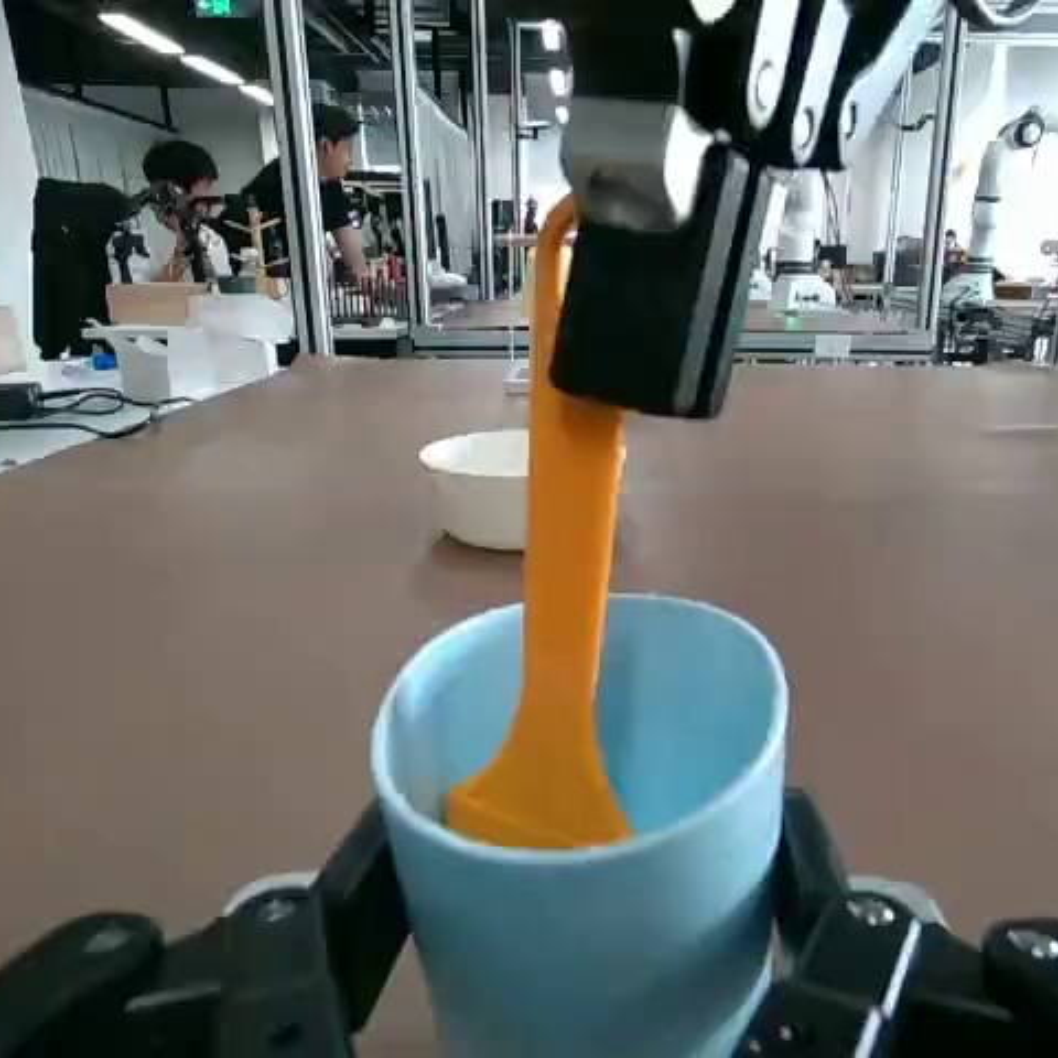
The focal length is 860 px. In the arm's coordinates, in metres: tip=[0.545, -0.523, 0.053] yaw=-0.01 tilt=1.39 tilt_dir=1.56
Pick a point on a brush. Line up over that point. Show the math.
Brush: pixel (554, 638)
Where the gripper would land: (607, 1056)
Offset right in the picture ≈ -0.005 m
Offset up in the picture ≈ -0.016 m (as if seen from straight overhead; perspective puts the point's pixel above the landing spot)
Picture right, in the arm's axes = (cos(yaw), sin(yaw)) = (cos(-0.01), sin(-0.01)) = (1.000, -0.010)
Picture up, in the arm's axes = (-sin(yaw), cos(yaw)) = (0.010, 1.000)
Move = offset right · picture right + offset up · picture up = -0.005 · (1.000, -0.010) + (-0.016) · (0.010, 1.000) = (-0.005, -0.016) m
Goal = tip + move = (0.545, -0.523) + (-0.005, -0.016) = (0.540, -0.539) m
Distance to move = √((-0.005)² + (-0.016)²) = 0.017 m
Lined up before moving (within 0.02 m)? 0.017 < 0.02, so yes
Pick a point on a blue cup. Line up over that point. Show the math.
Blue cup: pixel (591, 880)
Where the gripper would land: (607, 1056)
Offset right in the picture ≈ 0.002 m
Offset up in the picture ≈ -0.047 m (as if seen from straight overhead; perspective puts the point's pixel above the landing spot)
Picture right, in the arm's axes = (cos(yaw), sin(yaw)) = (cos(-0.01), sin(-0.01)) = (1.000, -0.010)
Picture up, in the arm's axes = (-sin(yaw), cos(yaw)) = (0.010, 1.000)
Move = offset right · picture right + offset up · picture up = 0.002 · (1.000, -0.010) + (-0.047) · (0.010, 1.000) = (0.002, -0.047) m
Goal = tip + move = (0.545, -0.523) + (0.002, -0.047) = (0.547, -0.570) m
Distance to move = √(0.002² + (-0.047)²) = 0.047 m
Lined up before moving (within 0.02 m)? 0.047 ≥ 0.02, so no
